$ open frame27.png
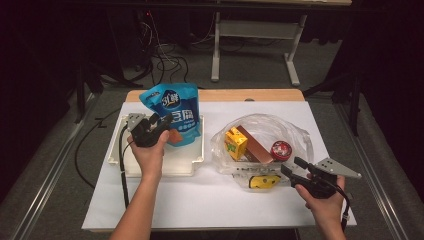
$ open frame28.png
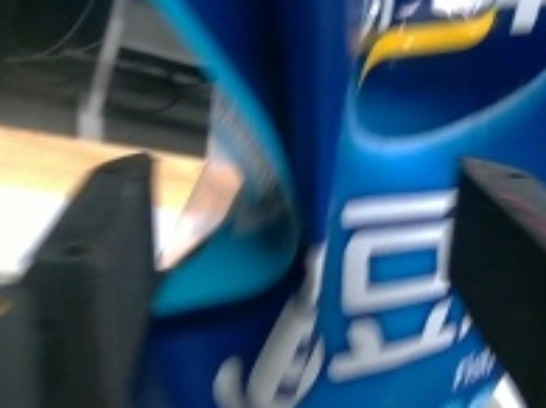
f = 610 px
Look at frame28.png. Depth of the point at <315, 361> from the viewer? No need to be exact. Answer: 116 mm
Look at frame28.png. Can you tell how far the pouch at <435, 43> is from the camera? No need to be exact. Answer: 93 mm
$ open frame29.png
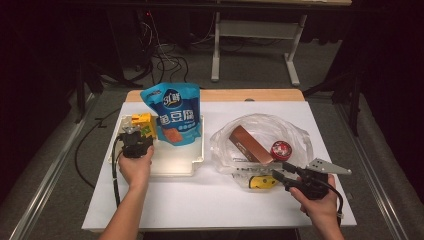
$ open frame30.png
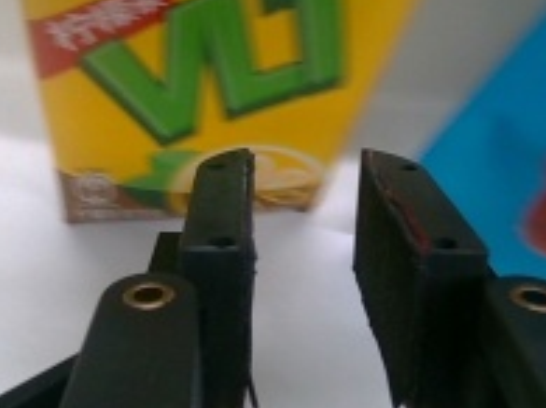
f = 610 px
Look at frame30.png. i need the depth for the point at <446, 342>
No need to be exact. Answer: 78 mm
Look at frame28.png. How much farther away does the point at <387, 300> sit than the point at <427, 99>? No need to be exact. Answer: 30 mm
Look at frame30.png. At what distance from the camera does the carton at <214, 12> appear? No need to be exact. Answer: 97 mm
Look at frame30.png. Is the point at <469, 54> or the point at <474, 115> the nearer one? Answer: the point at <474, 115>
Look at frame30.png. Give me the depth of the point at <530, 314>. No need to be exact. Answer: 67 mm
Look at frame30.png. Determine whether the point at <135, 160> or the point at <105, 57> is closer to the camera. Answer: the point at <105, 57>
